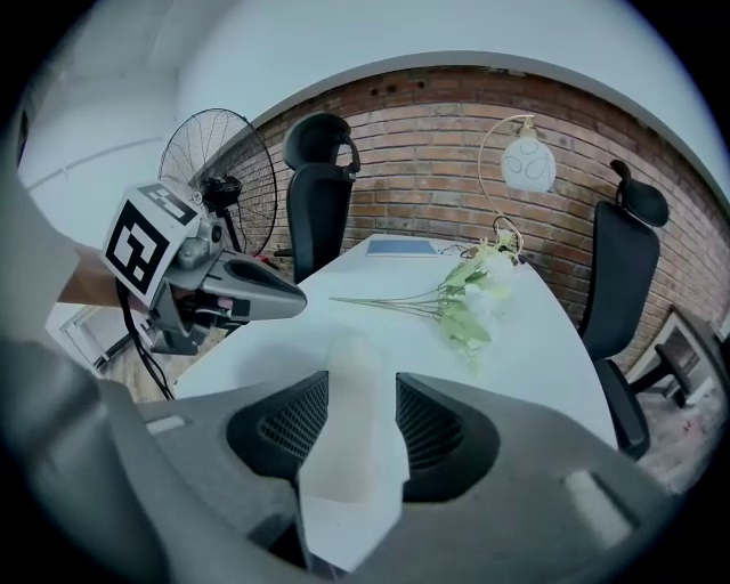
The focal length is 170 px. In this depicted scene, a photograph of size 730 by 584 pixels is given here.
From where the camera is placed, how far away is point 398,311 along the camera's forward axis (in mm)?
300

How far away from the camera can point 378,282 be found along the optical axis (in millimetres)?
389

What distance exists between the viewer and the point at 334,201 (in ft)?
1.620

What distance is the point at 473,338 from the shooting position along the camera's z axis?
0.579ft

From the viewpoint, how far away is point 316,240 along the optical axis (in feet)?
1.427

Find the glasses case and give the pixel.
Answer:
[351, 429]

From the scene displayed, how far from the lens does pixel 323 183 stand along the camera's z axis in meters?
0.361

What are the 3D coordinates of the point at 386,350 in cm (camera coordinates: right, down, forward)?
(3.1, 8.4, 23.1)

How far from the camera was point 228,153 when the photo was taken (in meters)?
0.892

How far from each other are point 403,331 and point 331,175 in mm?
394

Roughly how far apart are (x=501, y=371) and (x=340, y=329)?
0.788 ft

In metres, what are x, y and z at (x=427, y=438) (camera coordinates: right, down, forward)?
(0.033, 0.078, 0.071)

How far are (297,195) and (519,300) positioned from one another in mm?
505

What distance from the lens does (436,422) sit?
0.219ft

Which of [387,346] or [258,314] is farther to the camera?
[387,346]

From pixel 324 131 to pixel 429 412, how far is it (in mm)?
598

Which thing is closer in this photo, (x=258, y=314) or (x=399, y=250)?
(x=258, y=314)
